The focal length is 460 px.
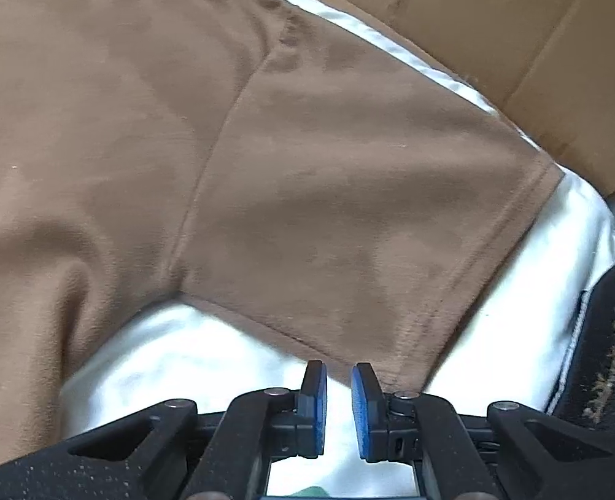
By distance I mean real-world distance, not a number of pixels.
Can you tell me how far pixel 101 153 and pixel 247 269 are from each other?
0.345ft

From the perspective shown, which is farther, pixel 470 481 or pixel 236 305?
pixel 236 305

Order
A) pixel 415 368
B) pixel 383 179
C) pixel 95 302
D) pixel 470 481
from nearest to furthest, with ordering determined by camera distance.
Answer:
pixel 470 481
pixel 95 302
pixel 415 368
pixel 383 179

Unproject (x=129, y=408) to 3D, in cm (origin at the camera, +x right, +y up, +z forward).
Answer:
(-7.8, -6.7, 18.1)

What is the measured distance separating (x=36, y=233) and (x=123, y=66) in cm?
12.9

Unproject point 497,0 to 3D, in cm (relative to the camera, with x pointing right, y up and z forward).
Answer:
(12.5, 17.2, 26.1)

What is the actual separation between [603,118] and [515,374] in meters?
0.186

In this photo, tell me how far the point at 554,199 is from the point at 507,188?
0.041m

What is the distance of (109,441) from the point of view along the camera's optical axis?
72 mm

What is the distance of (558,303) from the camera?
0.227 m

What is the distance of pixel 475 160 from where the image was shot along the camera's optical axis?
0.256 meters

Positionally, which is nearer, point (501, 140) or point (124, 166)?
point (124, 166)

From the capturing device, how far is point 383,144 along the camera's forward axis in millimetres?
254

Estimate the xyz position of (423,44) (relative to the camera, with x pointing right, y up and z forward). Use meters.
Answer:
(0.090, 0.166, 0.336)

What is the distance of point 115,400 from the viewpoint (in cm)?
18.1

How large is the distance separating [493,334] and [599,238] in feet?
0.384

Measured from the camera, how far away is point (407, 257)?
0.753ft

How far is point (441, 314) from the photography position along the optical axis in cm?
21.6

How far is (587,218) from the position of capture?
259mm

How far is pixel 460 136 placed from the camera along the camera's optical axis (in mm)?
260

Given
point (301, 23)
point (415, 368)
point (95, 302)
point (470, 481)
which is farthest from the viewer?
point (301, 23)

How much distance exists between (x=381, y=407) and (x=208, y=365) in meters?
0.116

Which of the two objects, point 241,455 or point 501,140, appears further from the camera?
point 501,140
